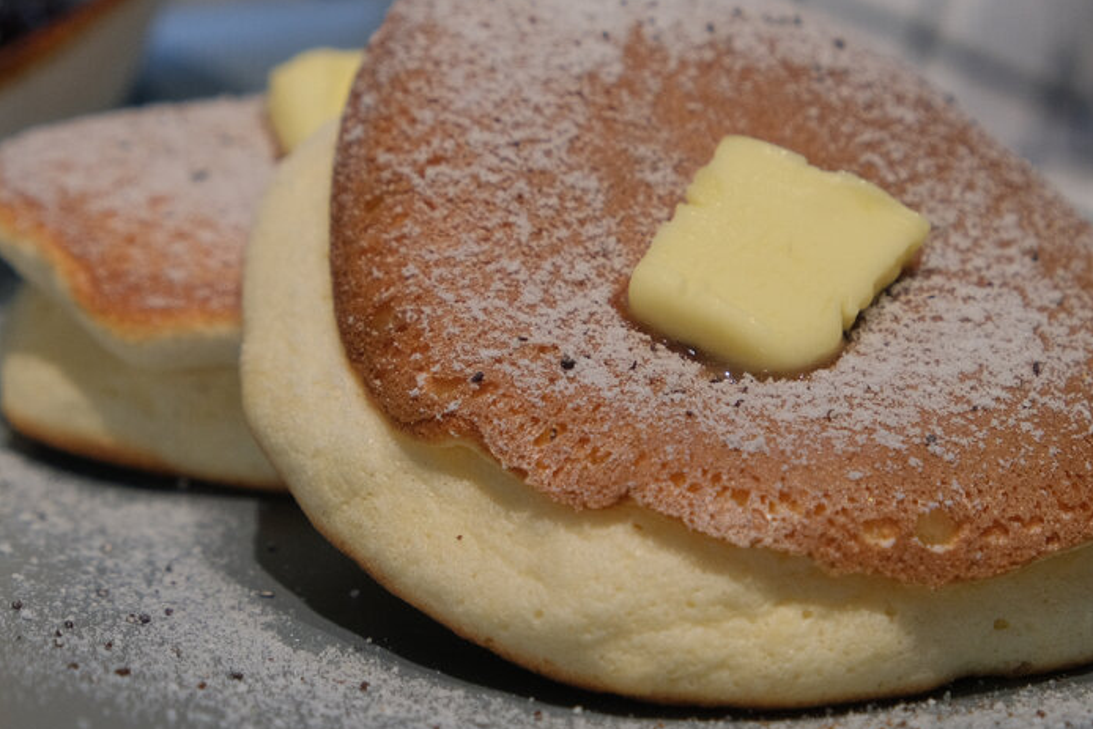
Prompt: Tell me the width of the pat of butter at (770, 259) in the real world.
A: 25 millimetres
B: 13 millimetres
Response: A: 25 millimetres

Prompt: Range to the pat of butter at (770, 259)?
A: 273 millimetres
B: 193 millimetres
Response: A: 273 millimetres

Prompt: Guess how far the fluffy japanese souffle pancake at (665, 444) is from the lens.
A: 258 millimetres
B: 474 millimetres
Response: A: 258 millimetres

